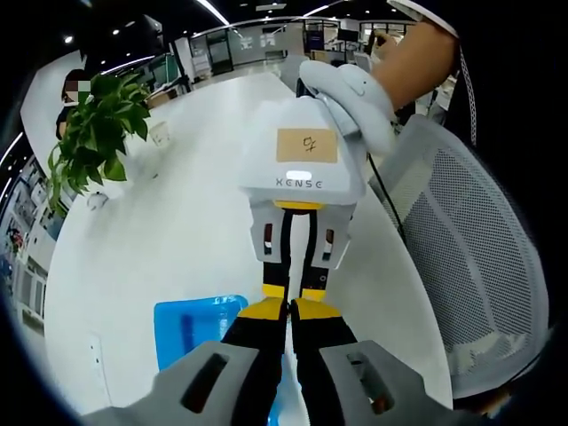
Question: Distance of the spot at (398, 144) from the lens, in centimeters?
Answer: Depth: 25.7 cm.

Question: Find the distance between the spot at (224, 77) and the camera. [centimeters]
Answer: Around 386.6 cm.

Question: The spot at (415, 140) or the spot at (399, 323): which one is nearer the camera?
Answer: The spot at (399, 323) sits closer.

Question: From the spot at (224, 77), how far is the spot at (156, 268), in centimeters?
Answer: Best guess: 543.3 cm.

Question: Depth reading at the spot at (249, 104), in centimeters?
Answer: Approximately 63.8 cm.

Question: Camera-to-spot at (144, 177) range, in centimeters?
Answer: The camera is 41.8 cm from the spot at (144, 177).

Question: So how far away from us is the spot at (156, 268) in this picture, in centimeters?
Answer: I'd estimate 24.8 cm.

